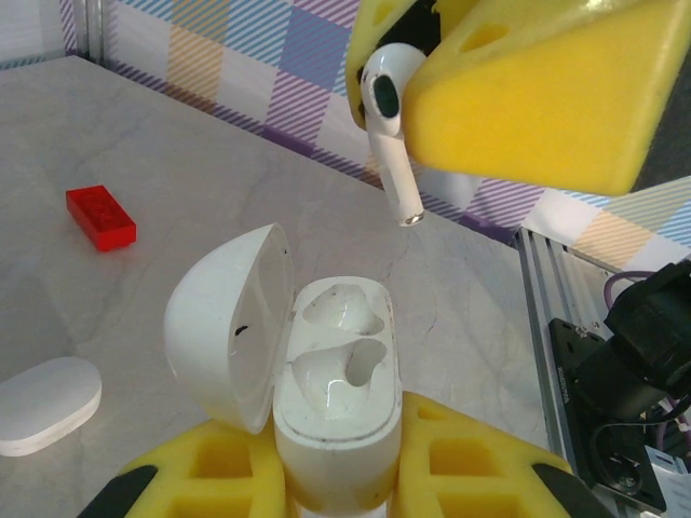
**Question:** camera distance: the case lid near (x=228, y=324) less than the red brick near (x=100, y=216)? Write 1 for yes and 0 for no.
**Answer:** 1

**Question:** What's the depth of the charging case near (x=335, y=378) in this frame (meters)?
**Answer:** 0.068 meters

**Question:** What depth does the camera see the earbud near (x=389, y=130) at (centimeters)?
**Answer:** 6.9 centimeters

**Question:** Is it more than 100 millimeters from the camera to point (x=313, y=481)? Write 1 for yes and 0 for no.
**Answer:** 0

